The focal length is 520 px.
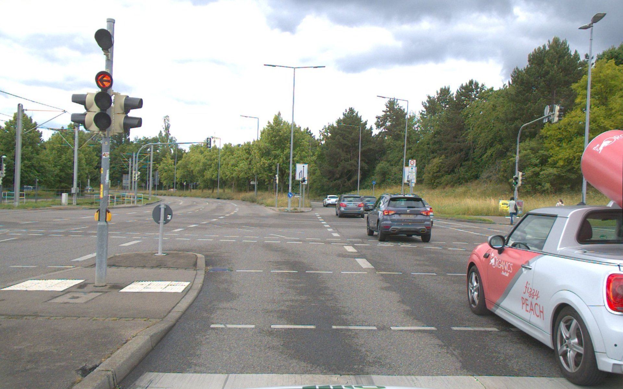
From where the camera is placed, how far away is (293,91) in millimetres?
42697

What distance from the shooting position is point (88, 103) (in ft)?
25.6

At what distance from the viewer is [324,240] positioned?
1717cm

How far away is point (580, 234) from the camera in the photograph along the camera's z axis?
4674 mm

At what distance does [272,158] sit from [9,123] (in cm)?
3538

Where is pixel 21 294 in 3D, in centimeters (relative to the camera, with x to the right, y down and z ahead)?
(-412, 137, 731)

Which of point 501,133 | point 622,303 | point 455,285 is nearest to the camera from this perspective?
point 622,303

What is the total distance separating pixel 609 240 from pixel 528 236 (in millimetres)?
1012

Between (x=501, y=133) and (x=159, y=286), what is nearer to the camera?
(x=159, y=286)

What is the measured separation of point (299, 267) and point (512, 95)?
52357mm

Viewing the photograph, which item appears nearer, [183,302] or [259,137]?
[183,302]

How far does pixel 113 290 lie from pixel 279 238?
9708mm

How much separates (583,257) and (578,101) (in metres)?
49.3

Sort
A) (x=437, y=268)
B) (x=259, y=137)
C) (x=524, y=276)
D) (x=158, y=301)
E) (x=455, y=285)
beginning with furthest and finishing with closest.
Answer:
(x=259, y=137) → (x=437, y=268) → (x=455, y=285) → (x=158, y=301) → (x=524, y=276)

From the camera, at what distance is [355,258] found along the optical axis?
40.3 feet

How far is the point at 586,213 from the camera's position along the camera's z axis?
15.7ft

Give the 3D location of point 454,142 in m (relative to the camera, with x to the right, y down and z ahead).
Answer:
(18.84, -6.43, 71.59)

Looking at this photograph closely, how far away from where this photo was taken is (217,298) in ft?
24.4

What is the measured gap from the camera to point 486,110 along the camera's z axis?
59.3 m

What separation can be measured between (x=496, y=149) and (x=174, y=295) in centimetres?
5745

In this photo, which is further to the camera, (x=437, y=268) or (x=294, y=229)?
(x=294, y=229)

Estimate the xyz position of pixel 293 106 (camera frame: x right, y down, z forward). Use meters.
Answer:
(-1.88, -6.58, 42.72)

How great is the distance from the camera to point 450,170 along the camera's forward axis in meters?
72.1
